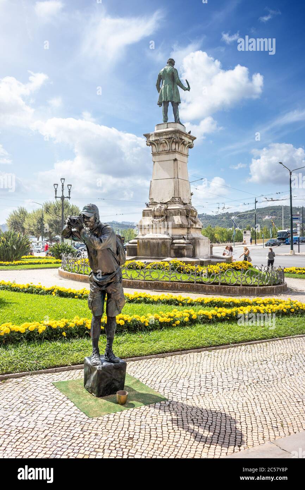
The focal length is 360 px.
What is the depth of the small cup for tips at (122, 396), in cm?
413.1
